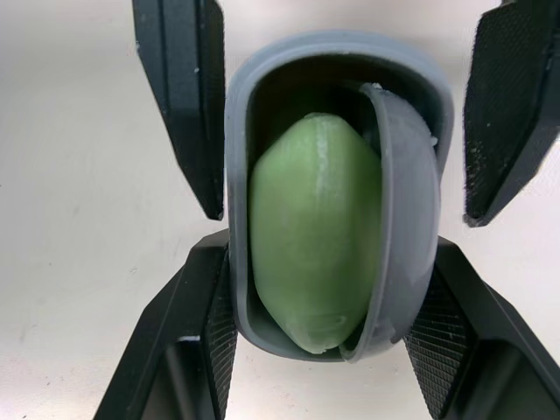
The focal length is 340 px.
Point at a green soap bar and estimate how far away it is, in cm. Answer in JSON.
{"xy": [316, 183], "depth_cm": 5.5}
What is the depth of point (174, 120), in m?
0.06
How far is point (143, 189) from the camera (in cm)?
14.1
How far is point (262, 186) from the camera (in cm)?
6.1
